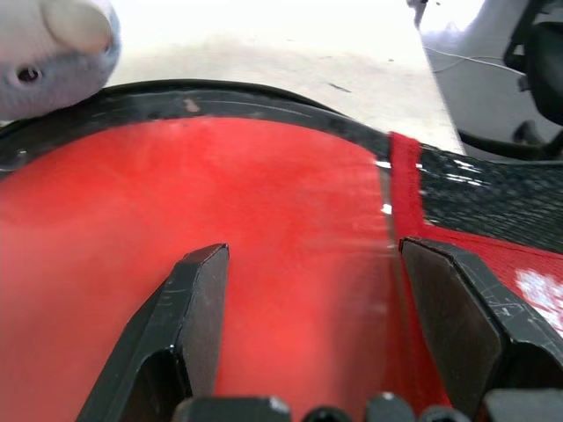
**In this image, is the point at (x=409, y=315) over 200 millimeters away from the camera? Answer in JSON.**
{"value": false}

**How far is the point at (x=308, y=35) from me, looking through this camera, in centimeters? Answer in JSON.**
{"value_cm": 23.3}

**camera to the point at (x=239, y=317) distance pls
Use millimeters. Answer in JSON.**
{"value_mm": 101}

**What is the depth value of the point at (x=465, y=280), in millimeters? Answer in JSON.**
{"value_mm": 72}

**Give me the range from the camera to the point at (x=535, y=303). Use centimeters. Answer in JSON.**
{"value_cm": 10.9}

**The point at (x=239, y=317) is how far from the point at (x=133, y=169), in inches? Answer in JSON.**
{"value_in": 2.9}

